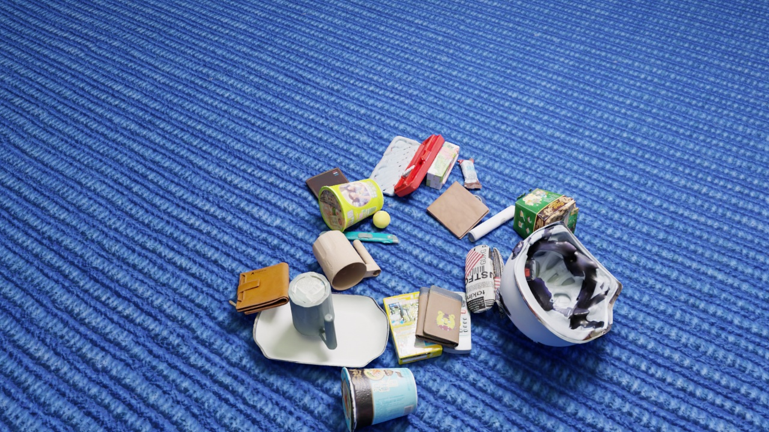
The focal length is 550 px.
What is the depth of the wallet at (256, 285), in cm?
113.5
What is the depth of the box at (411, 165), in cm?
138.7
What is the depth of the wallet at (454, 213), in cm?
129.4
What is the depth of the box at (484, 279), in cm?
115.9
